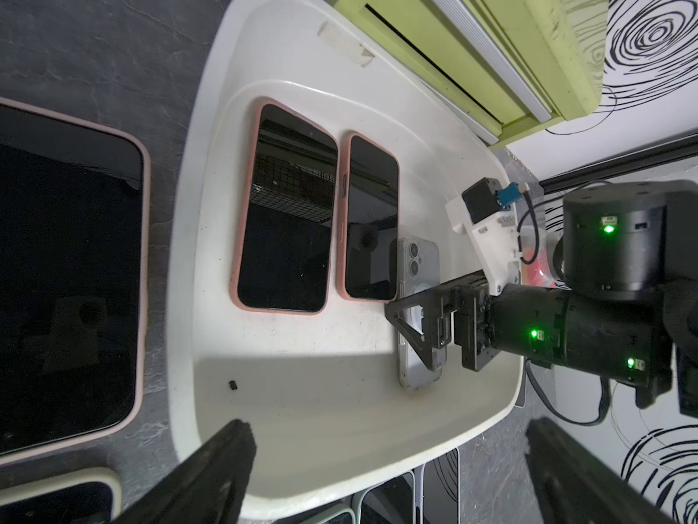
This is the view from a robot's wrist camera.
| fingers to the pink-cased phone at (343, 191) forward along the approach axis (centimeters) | 21.1 |
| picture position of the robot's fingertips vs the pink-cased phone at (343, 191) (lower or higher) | lower |
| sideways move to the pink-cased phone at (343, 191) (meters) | left by 0.042 |
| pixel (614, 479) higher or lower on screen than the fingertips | lower |
